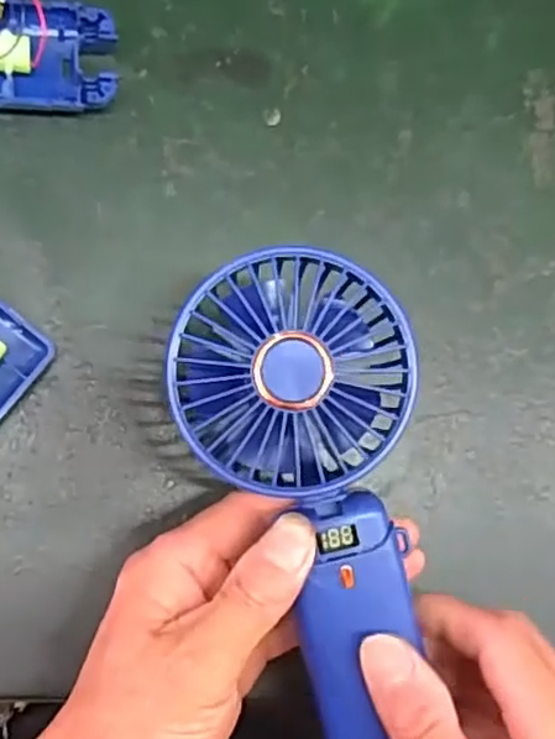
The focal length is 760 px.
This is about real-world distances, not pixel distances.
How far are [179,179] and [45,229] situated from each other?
0.063 meters

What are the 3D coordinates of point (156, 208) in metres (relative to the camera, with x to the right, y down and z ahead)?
(-0.054, -0.070, 0.336)

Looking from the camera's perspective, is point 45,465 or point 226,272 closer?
point 226,272

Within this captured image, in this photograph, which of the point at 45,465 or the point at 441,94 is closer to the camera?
the point at 45,465

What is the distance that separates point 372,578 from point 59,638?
0.134m

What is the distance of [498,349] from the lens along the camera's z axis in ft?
1.217

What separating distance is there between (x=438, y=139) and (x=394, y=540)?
19.8 centimetres

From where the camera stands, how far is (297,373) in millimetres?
269

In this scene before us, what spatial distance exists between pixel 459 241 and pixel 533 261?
37 mm

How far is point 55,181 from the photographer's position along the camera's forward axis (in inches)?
12.80

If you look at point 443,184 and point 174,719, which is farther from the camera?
point 443,184

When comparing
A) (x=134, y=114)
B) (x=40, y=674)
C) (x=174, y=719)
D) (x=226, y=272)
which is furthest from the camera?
(x=134, y=114)

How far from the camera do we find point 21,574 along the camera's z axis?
0.302m

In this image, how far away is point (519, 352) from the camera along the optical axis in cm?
37.3

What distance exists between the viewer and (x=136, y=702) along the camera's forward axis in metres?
0.238

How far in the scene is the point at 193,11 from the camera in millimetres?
353

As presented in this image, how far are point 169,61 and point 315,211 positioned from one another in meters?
0.094

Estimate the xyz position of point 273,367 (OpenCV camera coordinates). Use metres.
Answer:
(-0.002, 0.000, 0.267)

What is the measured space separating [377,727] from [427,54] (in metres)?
0.298

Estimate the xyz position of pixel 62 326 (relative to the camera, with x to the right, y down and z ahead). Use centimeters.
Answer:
(-9.2, -1.8, 31.8)

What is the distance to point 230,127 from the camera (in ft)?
1.149

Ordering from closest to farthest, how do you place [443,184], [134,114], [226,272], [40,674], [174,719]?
[174,719] < [226,272] < [40,674] < [134,114] < [443,184]

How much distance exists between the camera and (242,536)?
281 mm
